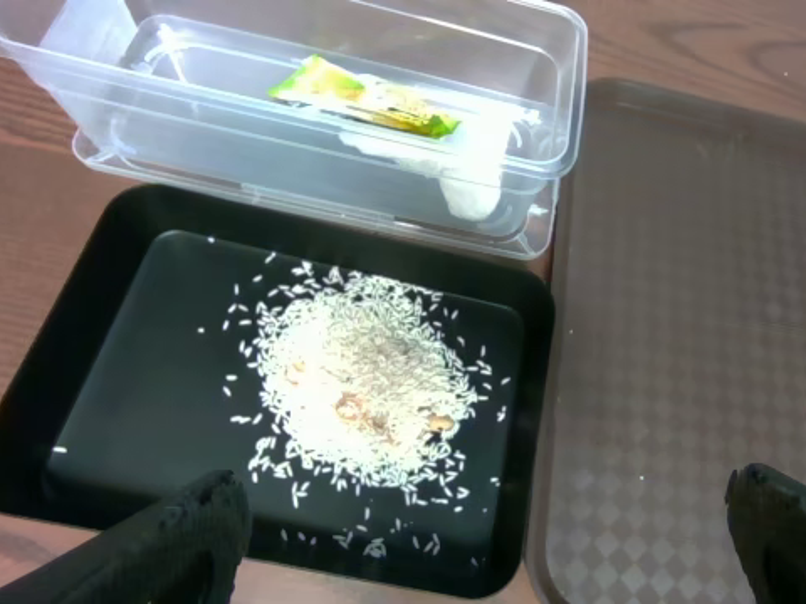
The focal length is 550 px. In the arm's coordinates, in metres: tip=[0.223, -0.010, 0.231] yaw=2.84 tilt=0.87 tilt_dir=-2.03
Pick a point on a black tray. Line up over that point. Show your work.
Black tray: pixel (116, 396)
Spot straight below the gripper: (404, 521)
Gap right in the picture ≈ -0.169 m
Gap up in the picture ≈ 0.064 m
Picture right, in the arm's axes = (cos(yaw), sin(yaw)) = (cos(2.84), sin(2.84)) = (-0.955, 0.297)
Picture up, in the arm's axes = (-sin(yaw), cos(yaw)) = (-0.297, -0.955)
Move = gap right · picture right + gap up · picture up = -0.169 · (-0.955, 0.297) + 0.064 · (-0.297, -0.955) = (0.142, -0.111) m
Target = tip + move = (0.223, -0.010) + (0.142, -0.111) = (0.365, -0.121) m
Distance to move = √(0.142² + (-0.111)²) = 0.180 m
Lined up before the move (within 0.02 m)? 0.180 ≥ 0.02, so no
